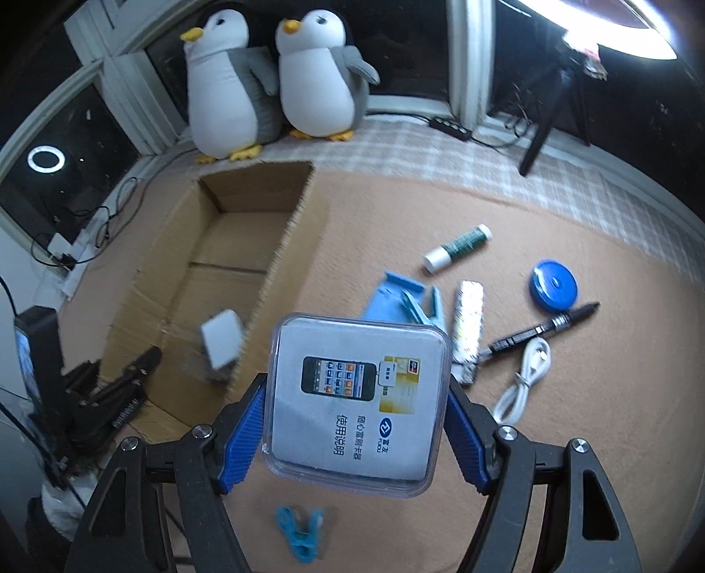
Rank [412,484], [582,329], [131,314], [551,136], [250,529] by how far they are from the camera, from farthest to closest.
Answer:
[551,136]
[131,314]
[582,329]
[250,529]
[412,484]

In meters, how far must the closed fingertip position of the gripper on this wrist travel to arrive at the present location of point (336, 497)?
0.111

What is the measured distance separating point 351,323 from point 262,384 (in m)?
0.044

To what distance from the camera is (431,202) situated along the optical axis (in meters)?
0.264

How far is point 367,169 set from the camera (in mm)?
306

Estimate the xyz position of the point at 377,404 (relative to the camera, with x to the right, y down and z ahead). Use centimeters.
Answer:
(0.8, 3.6, 9.3)

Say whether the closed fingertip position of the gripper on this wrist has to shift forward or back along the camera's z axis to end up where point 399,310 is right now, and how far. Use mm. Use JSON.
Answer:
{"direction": "forward", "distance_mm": 85}

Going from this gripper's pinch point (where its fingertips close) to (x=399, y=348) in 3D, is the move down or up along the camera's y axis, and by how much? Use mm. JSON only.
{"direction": "up", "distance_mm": 21}

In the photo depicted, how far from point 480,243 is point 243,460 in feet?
0.780

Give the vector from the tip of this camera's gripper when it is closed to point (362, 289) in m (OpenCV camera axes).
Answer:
(0.006, -0.050, 0.103)

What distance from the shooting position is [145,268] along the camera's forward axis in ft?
0.729

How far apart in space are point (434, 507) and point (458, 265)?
201 millimetres

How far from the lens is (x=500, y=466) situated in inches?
2.40

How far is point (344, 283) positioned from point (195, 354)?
0.158 meters

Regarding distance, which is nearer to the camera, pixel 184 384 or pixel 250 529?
pixel 250 529

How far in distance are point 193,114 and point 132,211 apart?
0.246 m

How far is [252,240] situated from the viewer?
27.3cm

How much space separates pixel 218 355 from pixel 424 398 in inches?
6.46

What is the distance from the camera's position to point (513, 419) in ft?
0.497

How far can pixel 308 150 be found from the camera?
1.147ft

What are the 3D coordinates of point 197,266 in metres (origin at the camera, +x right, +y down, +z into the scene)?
(-0.183, -0.046, 0.277)

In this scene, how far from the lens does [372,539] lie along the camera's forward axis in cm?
14.5

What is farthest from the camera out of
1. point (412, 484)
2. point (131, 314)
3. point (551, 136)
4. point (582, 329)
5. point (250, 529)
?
point (551, 136)

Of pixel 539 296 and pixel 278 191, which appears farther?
pixel 278 191

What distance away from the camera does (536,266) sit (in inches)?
8.44

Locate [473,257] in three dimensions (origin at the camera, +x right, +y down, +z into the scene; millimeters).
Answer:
(108, -44, 228)

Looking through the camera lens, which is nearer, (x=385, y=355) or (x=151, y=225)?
(x=385, y=355)
